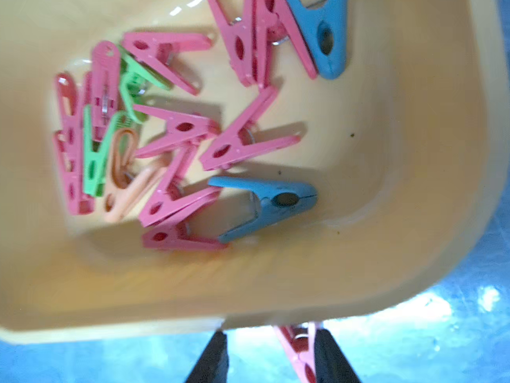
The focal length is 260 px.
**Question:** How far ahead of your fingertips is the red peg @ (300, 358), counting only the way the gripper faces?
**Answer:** 2.5 cm

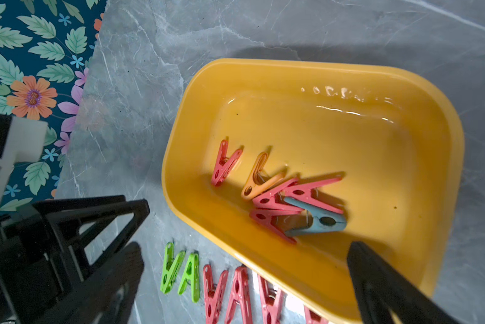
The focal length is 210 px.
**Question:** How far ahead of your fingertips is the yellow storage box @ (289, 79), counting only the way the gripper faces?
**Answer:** 14.6 cm

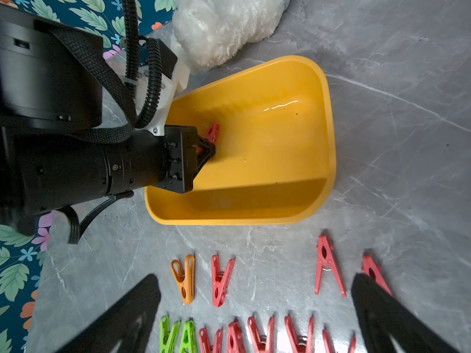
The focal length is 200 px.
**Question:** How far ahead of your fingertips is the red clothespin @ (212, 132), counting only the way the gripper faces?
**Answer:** 23.6 cm

